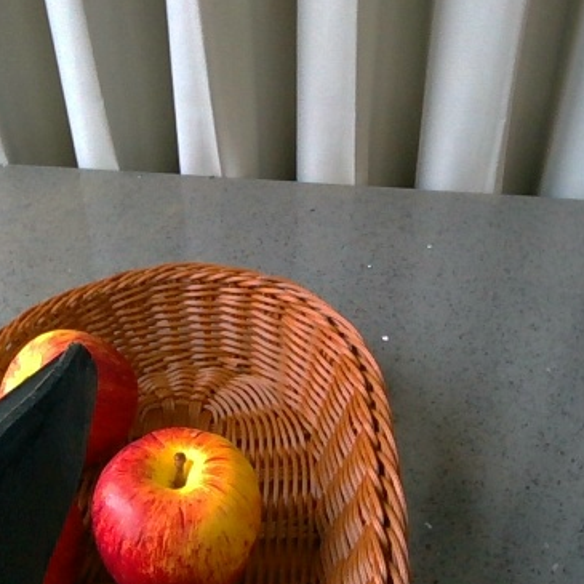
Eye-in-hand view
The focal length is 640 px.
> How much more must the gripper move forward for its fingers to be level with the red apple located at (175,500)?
9.4 cm
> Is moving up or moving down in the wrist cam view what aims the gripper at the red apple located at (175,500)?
Down
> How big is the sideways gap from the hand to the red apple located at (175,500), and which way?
Left 5.5 cm
